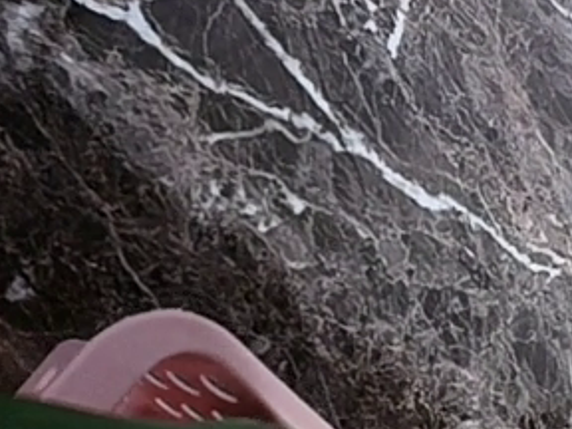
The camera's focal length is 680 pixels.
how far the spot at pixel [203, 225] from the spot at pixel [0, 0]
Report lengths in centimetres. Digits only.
10

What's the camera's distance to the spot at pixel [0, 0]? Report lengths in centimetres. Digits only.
20

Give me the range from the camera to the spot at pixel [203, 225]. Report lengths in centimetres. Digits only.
23

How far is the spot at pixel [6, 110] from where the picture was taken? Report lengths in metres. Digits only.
0.20

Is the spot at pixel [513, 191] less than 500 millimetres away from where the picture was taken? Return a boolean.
true

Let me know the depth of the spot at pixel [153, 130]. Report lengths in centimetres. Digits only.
23

